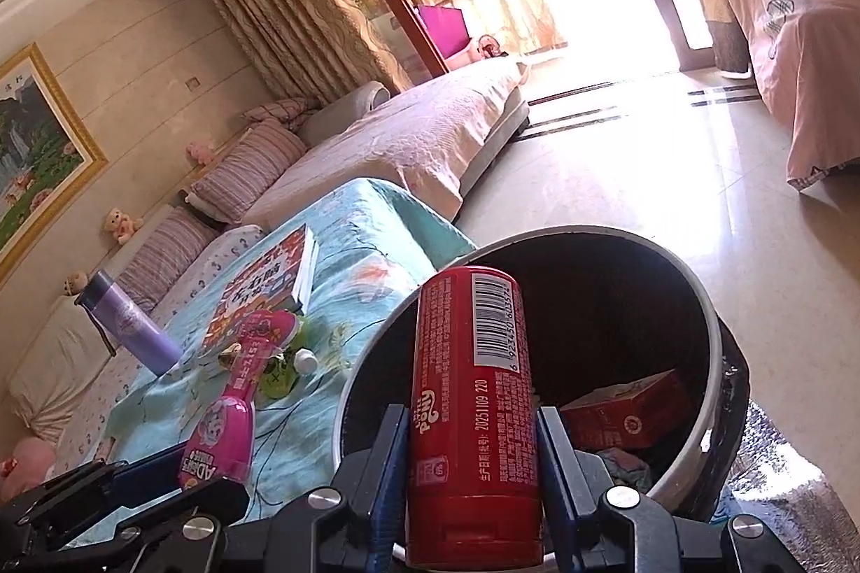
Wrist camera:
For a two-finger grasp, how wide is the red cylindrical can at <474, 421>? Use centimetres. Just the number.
3
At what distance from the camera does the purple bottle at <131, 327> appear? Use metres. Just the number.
0.50
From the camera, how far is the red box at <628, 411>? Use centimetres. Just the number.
23
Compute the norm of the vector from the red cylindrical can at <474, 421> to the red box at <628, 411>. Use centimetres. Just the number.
16
